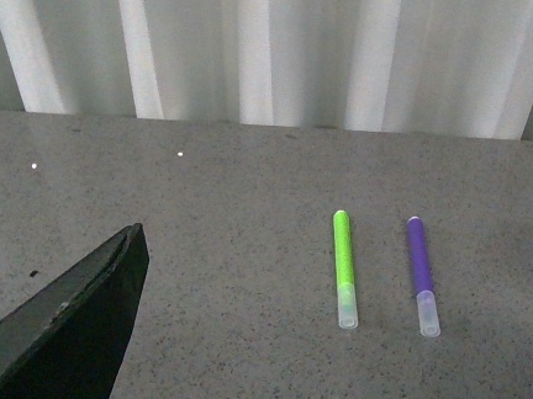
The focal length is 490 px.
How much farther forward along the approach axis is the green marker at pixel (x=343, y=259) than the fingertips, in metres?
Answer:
About 0.262 metres.
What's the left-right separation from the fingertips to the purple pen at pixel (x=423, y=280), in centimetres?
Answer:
10.5 centimetres to the right.
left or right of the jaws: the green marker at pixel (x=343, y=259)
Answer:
Right.
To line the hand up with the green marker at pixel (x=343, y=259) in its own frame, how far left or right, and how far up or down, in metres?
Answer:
0.035 metres to the right and 0.251 metres down.
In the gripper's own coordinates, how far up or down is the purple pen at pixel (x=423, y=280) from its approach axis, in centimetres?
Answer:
25.4 centimetres down.
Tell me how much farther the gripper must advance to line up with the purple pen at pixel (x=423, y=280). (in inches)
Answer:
About 9.4 inches.
